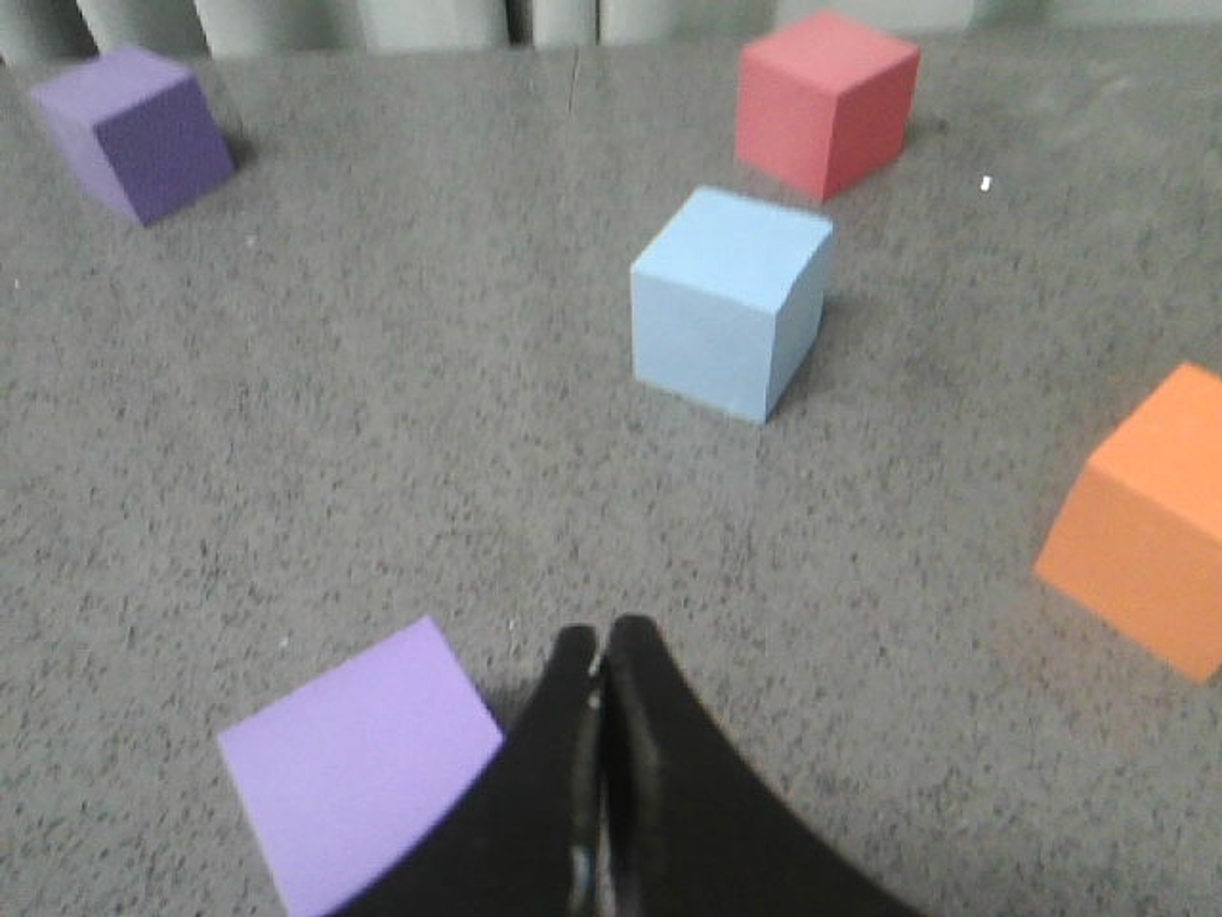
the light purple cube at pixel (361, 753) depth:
237 millimetres
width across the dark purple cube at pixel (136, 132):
83 millimetres
